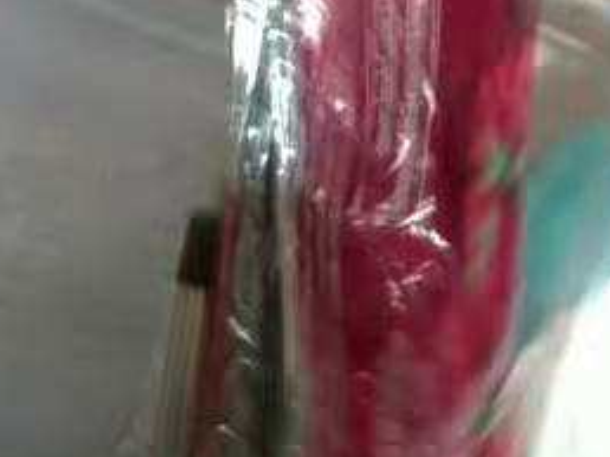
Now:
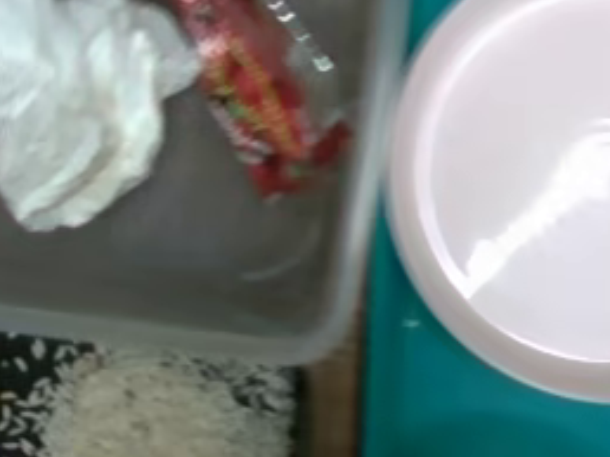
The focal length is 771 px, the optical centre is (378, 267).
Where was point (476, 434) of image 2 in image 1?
out of view
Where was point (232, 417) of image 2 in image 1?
out of view
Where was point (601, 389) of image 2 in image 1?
out of view
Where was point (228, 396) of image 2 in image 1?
out of view
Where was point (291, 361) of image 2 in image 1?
out of view
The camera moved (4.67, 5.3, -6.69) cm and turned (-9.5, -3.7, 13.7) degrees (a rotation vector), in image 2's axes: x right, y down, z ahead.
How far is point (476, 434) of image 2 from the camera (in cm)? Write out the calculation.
Match in image 1: out of view, so can't triangulate
Depth ≈ 33.0 cm
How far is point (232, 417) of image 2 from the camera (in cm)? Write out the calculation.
Match in image 1: out of view, so can't triangulate
Depth ≈ 32.7 cm
